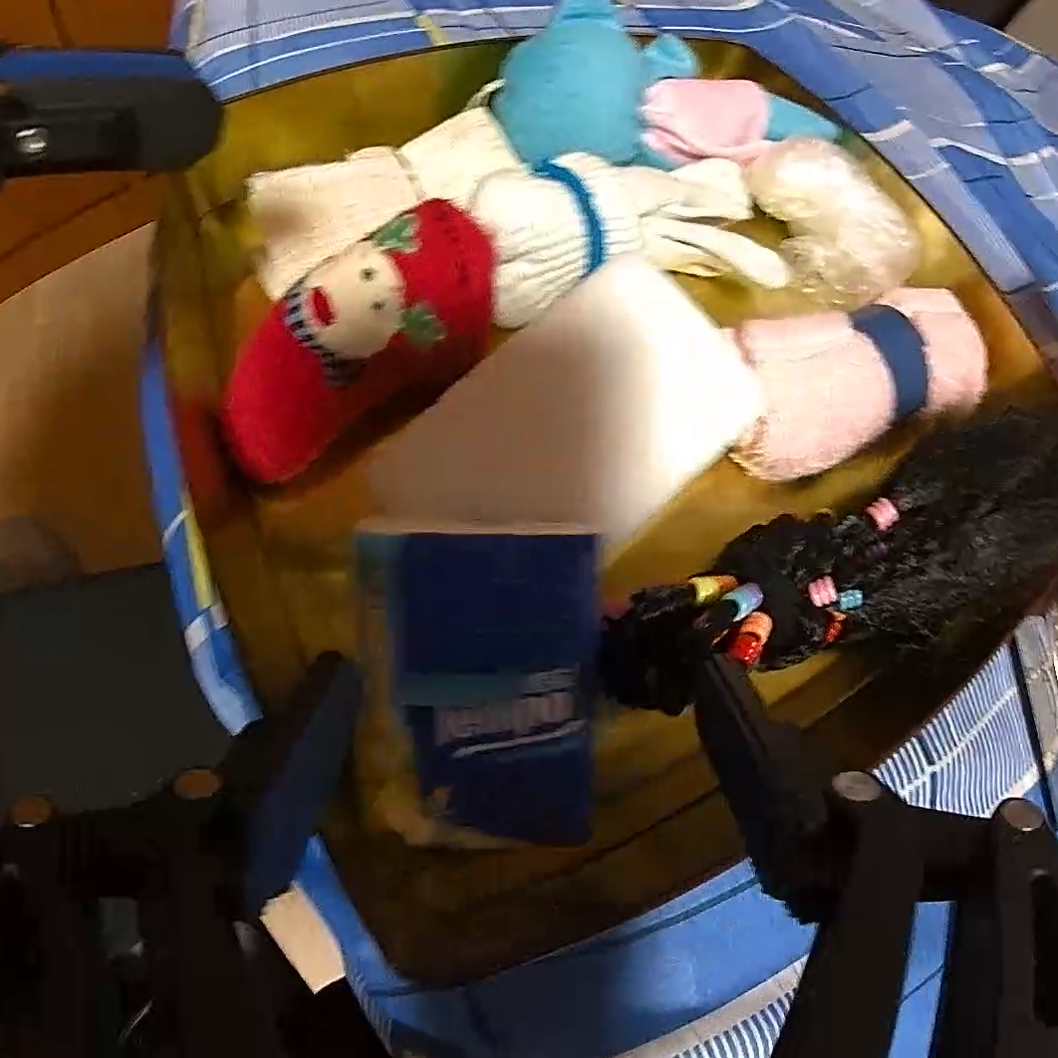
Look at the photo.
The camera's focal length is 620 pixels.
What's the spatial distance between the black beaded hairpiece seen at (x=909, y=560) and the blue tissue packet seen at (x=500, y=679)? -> 102 mm
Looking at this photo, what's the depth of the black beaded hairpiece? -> 130 mm
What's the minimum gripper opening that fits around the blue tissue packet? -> 43 mm
